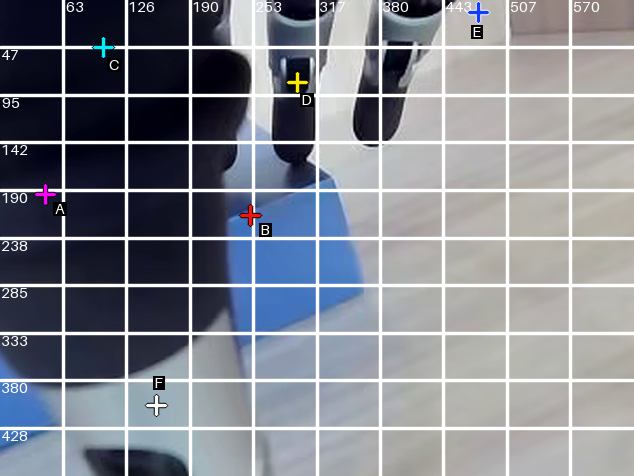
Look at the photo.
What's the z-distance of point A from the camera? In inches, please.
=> Close to 1.7 inches.
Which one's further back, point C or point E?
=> That would be point E.
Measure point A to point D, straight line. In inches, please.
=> Around 5.0 inches.
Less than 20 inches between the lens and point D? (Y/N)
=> Y
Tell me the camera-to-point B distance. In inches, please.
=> Estimated at 5.6 inches.
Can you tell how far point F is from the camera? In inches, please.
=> Looks like 2.2 inches.
